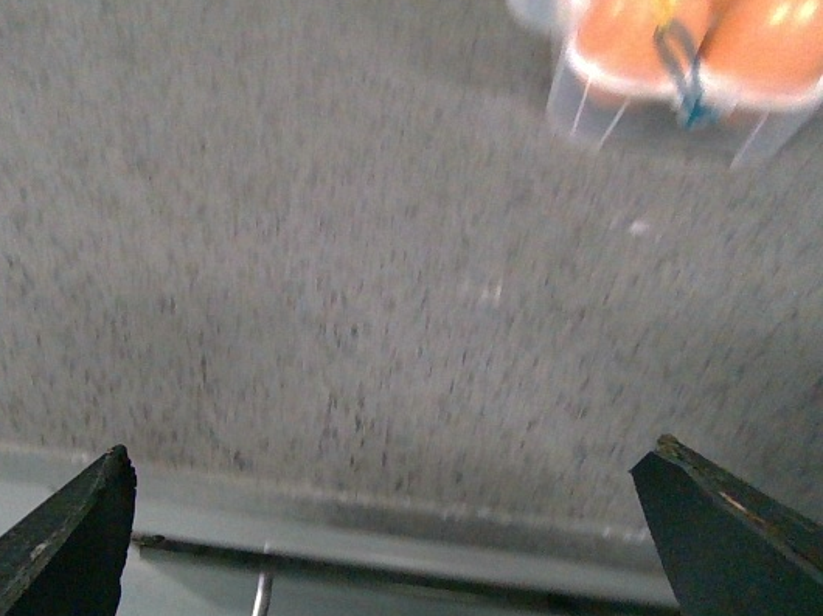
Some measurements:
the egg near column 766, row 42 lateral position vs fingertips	Right 13.9 centimetres.
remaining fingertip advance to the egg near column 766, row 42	15.0 centimetres.
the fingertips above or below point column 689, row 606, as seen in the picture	Above.
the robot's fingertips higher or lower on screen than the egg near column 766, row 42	Lower.
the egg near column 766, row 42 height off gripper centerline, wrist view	Up 5.0 centimetres.
